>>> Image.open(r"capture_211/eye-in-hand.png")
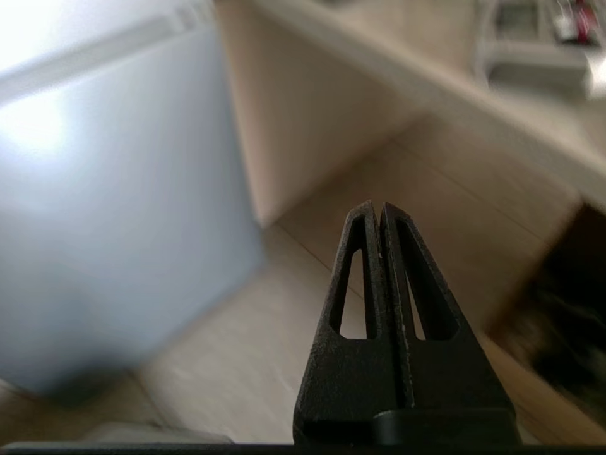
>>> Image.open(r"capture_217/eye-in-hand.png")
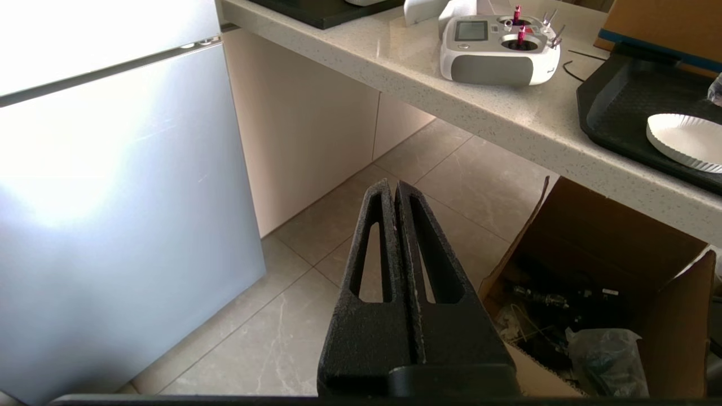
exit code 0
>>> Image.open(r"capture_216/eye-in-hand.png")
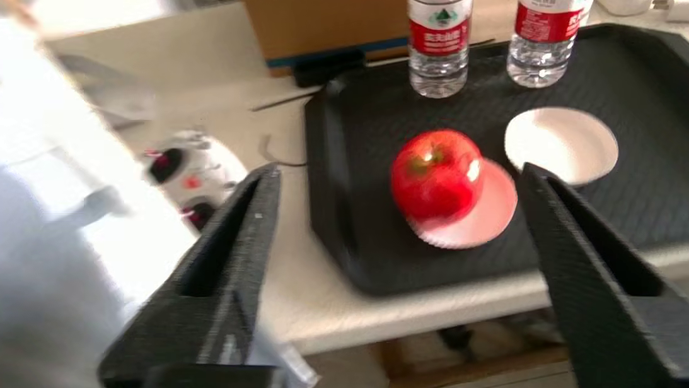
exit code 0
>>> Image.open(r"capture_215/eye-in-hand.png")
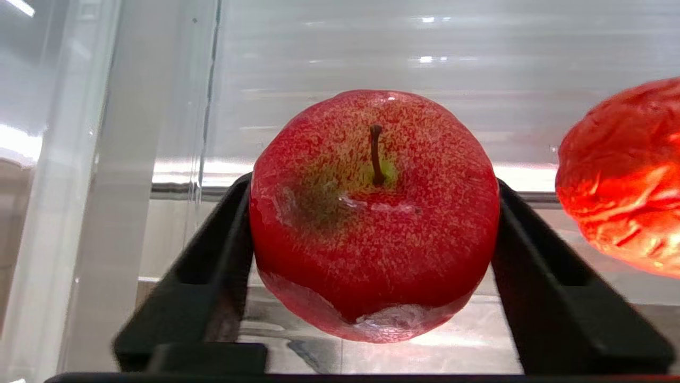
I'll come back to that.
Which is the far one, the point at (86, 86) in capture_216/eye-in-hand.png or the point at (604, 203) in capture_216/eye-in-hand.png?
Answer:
point at (86, 86) in capture_216/eye-in-hand.png
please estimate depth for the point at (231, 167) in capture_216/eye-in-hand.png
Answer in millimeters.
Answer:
425
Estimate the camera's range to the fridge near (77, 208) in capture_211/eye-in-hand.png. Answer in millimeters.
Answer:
718
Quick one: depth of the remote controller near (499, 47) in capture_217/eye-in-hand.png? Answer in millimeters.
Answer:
476
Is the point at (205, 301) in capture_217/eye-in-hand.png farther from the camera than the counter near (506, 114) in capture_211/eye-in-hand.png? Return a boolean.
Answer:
True
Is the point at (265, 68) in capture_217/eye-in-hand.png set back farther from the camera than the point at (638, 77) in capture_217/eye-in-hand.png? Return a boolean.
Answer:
True
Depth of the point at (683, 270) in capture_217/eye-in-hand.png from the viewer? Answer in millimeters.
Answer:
1019
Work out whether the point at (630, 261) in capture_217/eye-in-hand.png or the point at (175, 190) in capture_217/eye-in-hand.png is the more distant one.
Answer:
point at (630, 261) in capture_217/eye-in-hand.png
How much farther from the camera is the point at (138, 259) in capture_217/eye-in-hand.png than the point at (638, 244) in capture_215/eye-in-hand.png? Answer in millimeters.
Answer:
666
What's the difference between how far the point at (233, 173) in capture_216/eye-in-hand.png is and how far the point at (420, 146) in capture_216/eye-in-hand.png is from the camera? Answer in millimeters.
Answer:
66
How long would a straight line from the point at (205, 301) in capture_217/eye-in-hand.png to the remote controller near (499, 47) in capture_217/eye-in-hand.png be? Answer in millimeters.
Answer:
969
